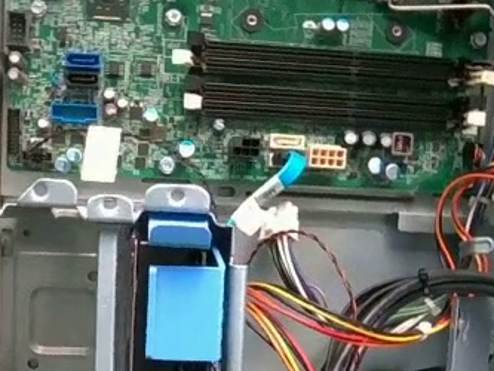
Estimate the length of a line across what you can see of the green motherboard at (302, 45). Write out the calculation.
True size ~ 24.0 cm
Edge pixels: (6, 36), (486, 52)
Apparent size = sqrt((486 - 6)**2 + (52 - 36)**2) = 480 px
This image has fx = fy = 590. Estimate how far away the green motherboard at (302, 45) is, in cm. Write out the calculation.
Distance = focal length * true size / apparent size = 590 * 24.0 / 480 = 29.5 cm
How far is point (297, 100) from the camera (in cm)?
29.0
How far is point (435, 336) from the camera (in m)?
0.323
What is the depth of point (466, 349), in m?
0.271
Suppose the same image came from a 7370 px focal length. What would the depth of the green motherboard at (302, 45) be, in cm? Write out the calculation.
Distance = focal length * true size / apparent size = 7370 * 24.0 / 480 = 368.5 cm
